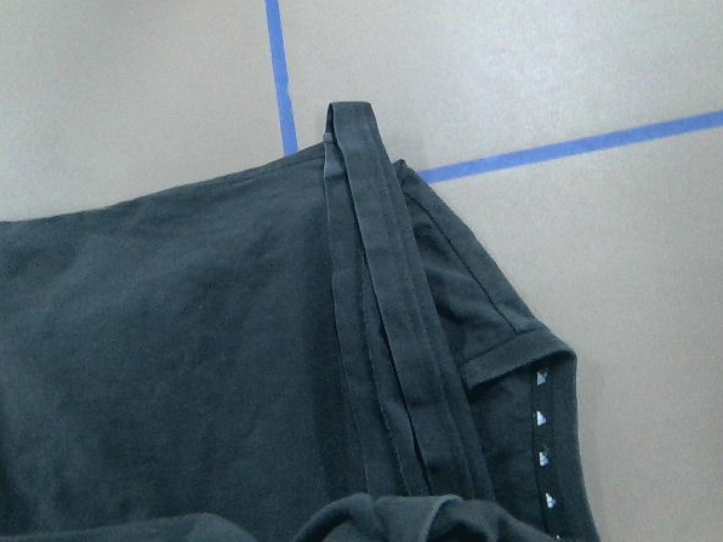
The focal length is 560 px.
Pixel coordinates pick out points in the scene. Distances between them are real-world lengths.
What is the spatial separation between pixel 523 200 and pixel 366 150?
0.327ft

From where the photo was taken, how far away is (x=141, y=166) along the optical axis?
1.260 ft

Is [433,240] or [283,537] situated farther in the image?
[433,240]

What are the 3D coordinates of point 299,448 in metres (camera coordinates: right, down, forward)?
(-0.034, 0.096, 0.305)

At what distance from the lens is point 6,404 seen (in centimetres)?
33.6

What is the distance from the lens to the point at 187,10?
1.380 feet

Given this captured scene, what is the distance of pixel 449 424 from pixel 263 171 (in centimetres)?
19.2

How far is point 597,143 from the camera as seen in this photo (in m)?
0.344

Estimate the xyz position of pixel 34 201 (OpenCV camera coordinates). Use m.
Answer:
(-0.228, -0.048, 0.388)

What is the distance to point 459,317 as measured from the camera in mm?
314

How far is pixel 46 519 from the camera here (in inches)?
12.29

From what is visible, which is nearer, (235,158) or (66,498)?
(66,498)

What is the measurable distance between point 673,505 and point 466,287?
0.149 meters

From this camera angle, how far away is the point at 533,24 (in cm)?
37.5

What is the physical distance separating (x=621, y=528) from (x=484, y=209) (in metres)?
0.185

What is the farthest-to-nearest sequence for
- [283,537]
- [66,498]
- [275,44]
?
1. [275,44]
2. [66,498]
3. [283,537]

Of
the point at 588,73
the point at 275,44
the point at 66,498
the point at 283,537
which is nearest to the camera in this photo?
the point at 283,537

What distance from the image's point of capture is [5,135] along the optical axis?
410 mm

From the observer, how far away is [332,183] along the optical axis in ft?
1.130

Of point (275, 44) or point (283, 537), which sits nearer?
point (283, 537)

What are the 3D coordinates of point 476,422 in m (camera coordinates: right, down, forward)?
(0.060, 0.080, 0.296)

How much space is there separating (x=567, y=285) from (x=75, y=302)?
0.296m

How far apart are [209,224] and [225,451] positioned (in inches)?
5.38
